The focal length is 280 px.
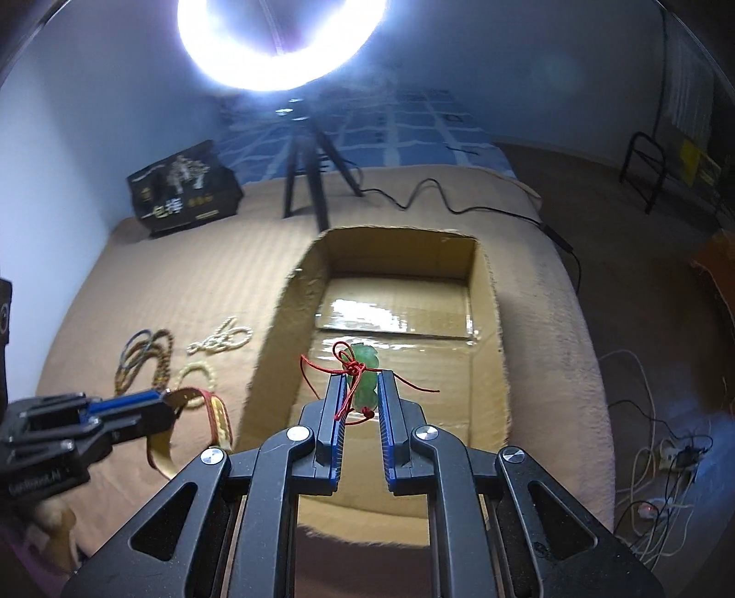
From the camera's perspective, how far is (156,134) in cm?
63.2

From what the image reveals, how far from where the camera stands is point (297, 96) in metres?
0.273

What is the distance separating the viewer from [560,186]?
1.018 metres

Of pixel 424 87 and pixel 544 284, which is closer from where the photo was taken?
pixel 544 284

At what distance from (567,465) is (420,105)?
114.3 cm

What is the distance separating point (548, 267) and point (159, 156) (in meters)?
1.099

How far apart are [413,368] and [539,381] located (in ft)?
0.415

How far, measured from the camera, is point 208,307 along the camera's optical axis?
33.9 cm

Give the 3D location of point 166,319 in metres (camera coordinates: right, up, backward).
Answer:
(-0.282, -0.019, -0.339)

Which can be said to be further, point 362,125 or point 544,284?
point 362,125

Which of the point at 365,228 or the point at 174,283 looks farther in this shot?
the point at 174,283

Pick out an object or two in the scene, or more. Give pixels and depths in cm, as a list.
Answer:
- green jade pendant [365,368]: 11.9 cm

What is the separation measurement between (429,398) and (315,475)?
18.1 cm

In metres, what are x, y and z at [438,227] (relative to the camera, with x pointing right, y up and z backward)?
(0.107, 0.108, -0.373)

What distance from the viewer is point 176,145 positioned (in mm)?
739

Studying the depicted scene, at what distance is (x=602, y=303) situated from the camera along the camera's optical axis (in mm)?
633

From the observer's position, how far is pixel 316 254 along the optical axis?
0.288m

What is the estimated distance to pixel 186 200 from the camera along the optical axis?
436 mm
